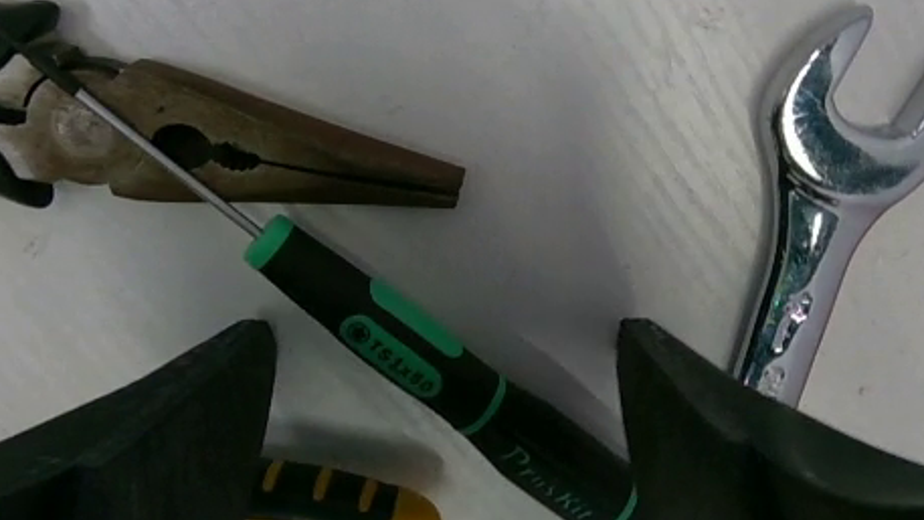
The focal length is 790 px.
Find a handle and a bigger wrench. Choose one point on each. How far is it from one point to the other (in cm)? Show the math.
Handle: at (528, 440), depth ≈ 14.3 cm
Bigger wrench: at (842, 170), depth ≈ 13.9 cm
Gap in the image plane ≈ 7.3 cm
Depth gap = 14.3 - 13.9 = 0.4 cm
Distance = sqrt(gap in the image plane^2 + depth gap^2) = sqrt(7.3^2 + 0.4^2) = 7.3 cm
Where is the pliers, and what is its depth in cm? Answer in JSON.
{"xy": [15, 140], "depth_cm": 12.4}
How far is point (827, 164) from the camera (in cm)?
13.8
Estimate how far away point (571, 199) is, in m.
0.142
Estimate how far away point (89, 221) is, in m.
0.139
